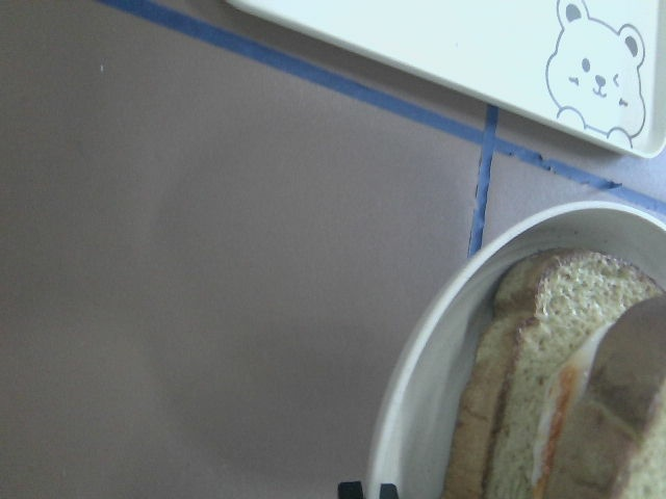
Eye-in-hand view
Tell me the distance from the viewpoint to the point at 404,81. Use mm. 290 millimeters
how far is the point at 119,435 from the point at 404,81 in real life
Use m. 0.244 meters
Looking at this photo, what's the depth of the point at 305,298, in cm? 26.2 centimeters
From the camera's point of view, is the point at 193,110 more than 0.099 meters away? yes
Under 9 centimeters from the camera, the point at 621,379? no
